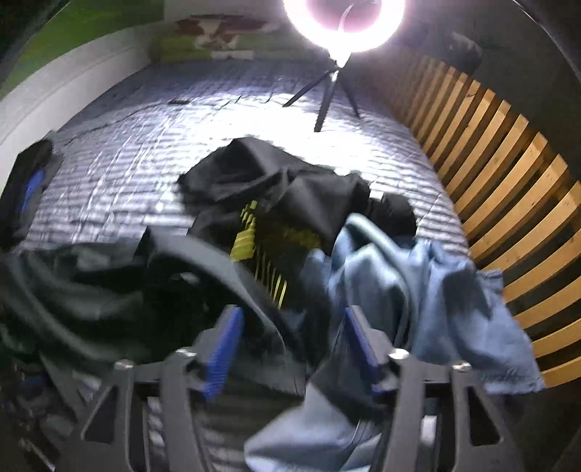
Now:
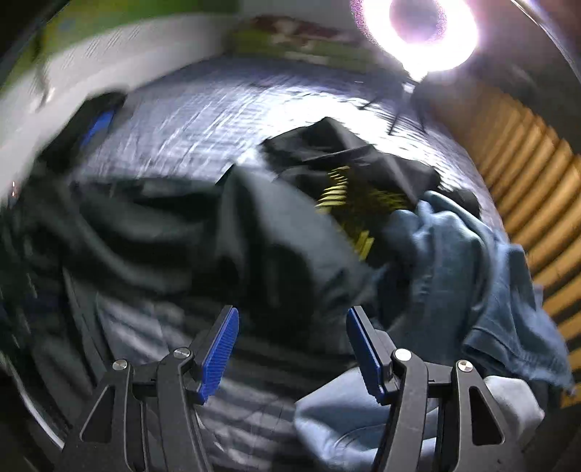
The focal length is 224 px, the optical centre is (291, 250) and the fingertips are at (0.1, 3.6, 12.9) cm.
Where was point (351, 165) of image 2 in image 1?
[261, 201]
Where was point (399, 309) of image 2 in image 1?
[323, 350]
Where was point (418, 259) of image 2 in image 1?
[332, 310]
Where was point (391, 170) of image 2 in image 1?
[303, 204]
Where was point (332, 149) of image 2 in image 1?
[247, 175]
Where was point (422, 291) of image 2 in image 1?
[338, 339]
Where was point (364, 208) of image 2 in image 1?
[278, 251]
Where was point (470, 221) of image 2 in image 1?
[390, 255]
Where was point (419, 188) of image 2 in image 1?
[339, 214]
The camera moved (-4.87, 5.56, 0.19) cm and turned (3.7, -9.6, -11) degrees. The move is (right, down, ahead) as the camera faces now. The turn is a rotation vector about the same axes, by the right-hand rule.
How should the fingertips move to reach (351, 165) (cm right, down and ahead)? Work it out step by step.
In image 1: (261, 201)
Lens distortion: too large to triangulate
Depth ≈ 21.7 cm
Right of the camera ≈ 6.3 cm
Down from the camera ≈ -9.0 cm
Offset = (right, down, depth) - fingertips = (6.3, -9.0, 21.7) - (0.1, 3.6, 12.9) = (6.2, -12.6, 8.8) cm
Between the fingers? no
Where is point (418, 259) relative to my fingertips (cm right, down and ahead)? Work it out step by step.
In image 1: (332, 310)
Lens distortion: large, but it has little effect on this depth
With the camera's turn undone = (332, 310) rotated by (-3.7, 9.6, 11) degrees = (359, 340)
Disparity in y = 340 - 259 = 81 px
Pixels from centre = 340 - 250 = 90 px
Depth = (focal length * move down - pixels from centre * move ahead) / disparity = (224 * 5.56 - 90 * 0.19) / 81 = (1245.44 - 17.1) / 81 = 1228.34 / 81 = 15.2 cm
Right of the camera ≈ 9.8 cm
Down from the camera ≈ 0.7 cm
Offset = (right, down, depth) - fingertips = (9.8, 0.7, 15.2) - (0.1, 3.6, 12.9) = (9.7, -2.9, 2.3) cm
Between the fingers? no
